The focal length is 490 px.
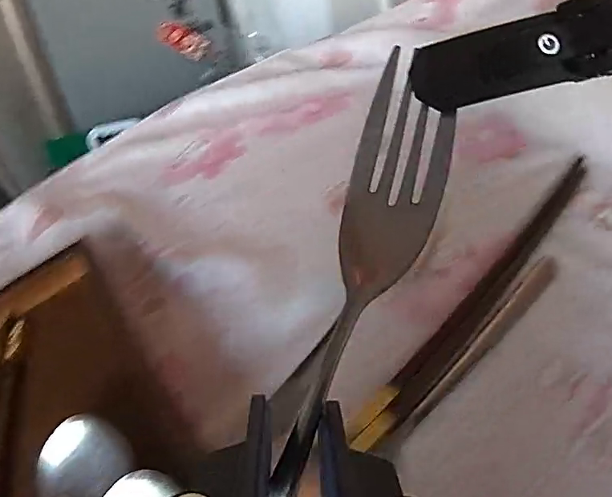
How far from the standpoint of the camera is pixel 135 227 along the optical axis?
288 mm

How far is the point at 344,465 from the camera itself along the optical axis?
3.62 inches

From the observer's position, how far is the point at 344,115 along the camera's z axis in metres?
0.359

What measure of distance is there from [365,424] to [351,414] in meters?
0.010

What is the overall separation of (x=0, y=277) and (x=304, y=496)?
241 mm

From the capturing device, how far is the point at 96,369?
21.6cm

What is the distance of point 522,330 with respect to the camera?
0.711 ft

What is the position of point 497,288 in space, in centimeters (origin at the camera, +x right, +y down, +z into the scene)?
(9.6, 1.9, 23.4)

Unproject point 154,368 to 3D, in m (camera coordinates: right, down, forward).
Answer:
(-0.070, 0.055, 0.217)

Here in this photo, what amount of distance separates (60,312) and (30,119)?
0.735 metres

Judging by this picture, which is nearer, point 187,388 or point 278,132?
point 187,388

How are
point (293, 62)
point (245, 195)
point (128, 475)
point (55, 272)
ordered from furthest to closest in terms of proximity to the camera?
point (293, 62), point (245, 195), point (55, 272), point (128, 475)

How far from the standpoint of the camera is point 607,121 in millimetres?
293

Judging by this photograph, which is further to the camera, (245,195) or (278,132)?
(278,132)

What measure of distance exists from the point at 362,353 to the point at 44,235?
0.730 ft

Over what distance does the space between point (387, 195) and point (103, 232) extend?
21.3cm

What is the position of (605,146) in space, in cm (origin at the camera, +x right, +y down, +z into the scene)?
(21.2, -7.6, 29.9)

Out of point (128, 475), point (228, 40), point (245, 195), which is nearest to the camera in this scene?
point (128, 475)

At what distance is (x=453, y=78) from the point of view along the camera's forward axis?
0.119m

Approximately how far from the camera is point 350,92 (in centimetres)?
38.2

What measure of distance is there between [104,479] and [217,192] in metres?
0.196

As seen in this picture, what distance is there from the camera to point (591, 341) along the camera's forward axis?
0.680ft
